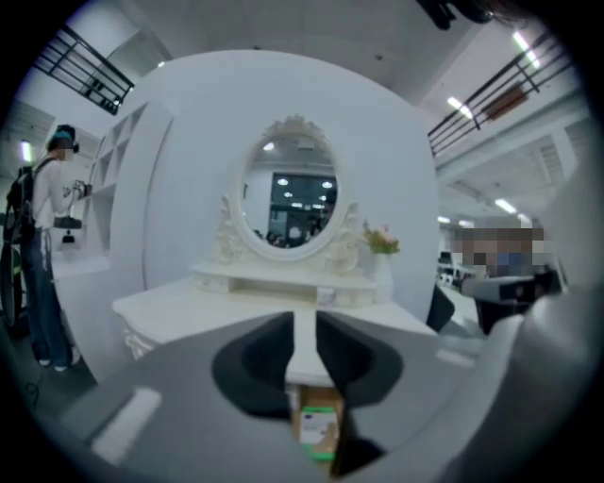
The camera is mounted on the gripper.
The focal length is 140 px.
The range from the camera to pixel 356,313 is 17.1 in.
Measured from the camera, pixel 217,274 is 18.9 in away.
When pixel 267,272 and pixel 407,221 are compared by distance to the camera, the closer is pixel 267,272.
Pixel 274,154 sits 25.0 in from the camera.
